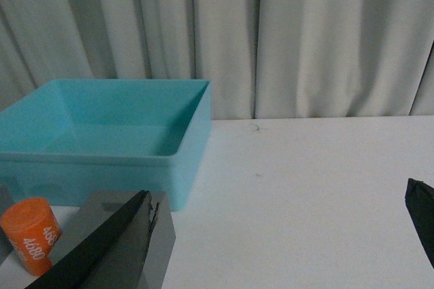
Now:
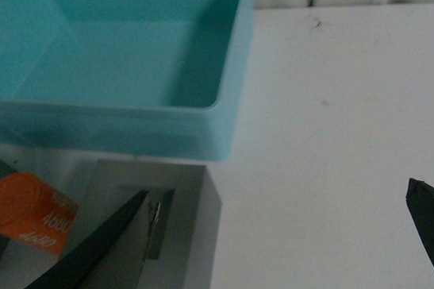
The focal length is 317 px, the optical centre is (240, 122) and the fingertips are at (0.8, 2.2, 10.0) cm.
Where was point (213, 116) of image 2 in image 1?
[175, 162]
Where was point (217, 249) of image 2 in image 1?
[169, 268]
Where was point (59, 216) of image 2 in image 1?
[53, 233]
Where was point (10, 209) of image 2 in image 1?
[27, 217]
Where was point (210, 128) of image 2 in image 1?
[172, 173]
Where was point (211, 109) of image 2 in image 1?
[174, 156]
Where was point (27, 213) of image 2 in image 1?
[37, 220]
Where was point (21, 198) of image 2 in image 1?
[33, 212]
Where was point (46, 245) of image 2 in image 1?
[36, 259]
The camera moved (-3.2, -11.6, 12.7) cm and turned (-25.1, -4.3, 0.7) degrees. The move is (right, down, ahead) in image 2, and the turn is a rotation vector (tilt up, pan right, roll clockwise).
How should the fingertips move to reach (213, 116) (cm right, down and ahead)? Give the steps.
In image 1: (175, 162)
Lens distortion: small
Corrected for the turn = (175, 162) rotated by (25.1, 4.3, -0.7) degrees = (197, 21)
Shift in y = 21 - 116 = -95 px
Pixels from centre = 21 - 122 = -101 px
Depth = (focal length × move down - pixels from centre × move ahead) / shift = (317 × (-11.6) - (-101) × 12.7) / (-95) = (-3677.2 - (-1282.7)) / (-95) = -2394.5 / (-95) = 25.2 cm
Right of the camera = (x - centre x) × depth / focal length = (213 - 240) × 25.2 / 317 = -2.1 cm
Down from the camera = (y - centre y) × depth / focal length = (116 - 122) × 25.2 / 317 = -0.5 cm
Offset = (right, down, depth) - fingertips = (-2.1, -0.5, 25.2) - (0.8, 2.2, 10.0) = (-2.9, -2.7, 15.2) cm
Would closing now pinch that exact spot? no
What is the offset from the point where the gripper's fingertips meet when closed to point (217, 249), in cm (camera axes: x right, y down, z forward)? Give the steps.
In image 1: (169, 268)
Lens distortion: small
Corrected for the turn = (169, 268) rotated by (25.1, 4.3, -0.7) degrees = (200, 120)
Shift in y = 120 - 249 = -129 px
Pixels from centre = 120 - 122 = -2 px
Depth = (focal length × move down - pixels from centre × move ahead) / shift = (317 × (-11.6) - (-2) × 12.7) / (-129) = (-3677.2 - (-25.4)) / (-129) = -3651.8 / (-129) = 28.3 cm
Right of the camera ≈ -2.1 cm
Down from the camera ≈ 11.5 cm
Offset = (right, down, depth) - fingertips = (-2.1, 11.5, 28.3) - (0.8, 2.2, 10.0) = (-2.9, 9.3, 18.3) cm
Would closing now pinch that exact spot? no
